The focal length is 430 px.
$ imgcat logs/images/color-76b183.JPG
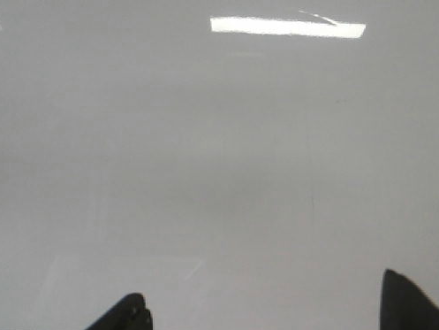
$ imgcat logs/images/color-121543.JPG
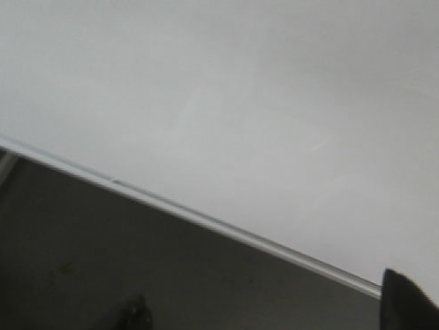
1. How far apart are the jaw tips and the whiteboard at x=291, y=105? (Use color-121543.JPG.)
25.0 cm.
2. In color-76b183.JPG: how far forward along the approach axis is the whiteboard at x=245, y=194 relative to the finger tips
28.9 cm.
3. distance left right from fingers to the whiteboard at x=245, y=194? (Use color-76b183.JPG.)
1.9 cm left.
